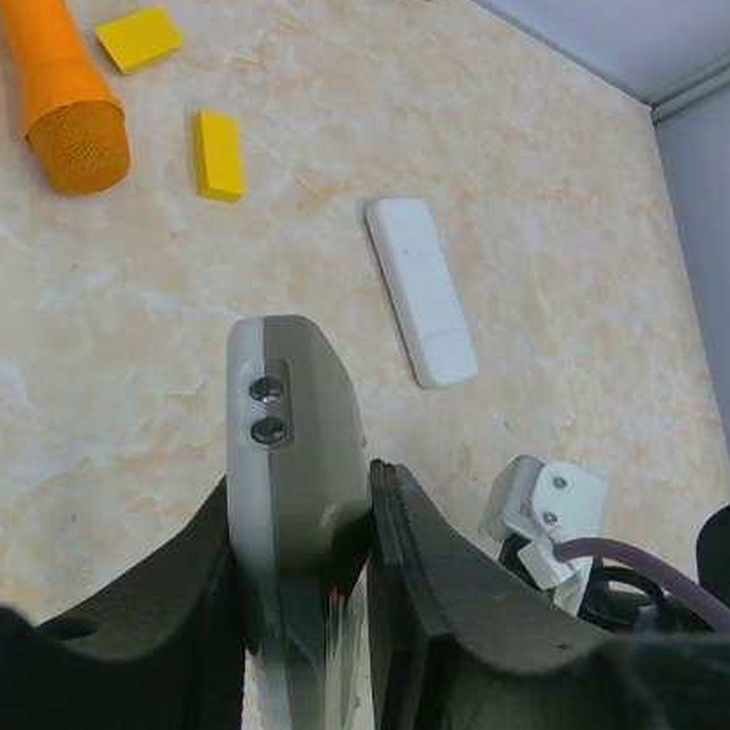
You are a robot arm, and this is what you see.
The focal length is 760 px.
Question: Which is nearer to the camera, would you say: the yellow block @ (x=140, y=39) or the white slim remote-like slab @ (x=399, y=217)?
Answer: It's the yellow block.

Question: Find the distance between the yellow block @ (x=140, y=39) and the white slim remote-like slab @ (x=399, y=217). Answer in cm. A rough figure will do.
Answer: It's about 20 cm.

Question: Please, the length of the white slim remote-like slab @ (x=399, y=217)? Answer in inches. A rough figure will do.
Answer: Approximately 5 in.

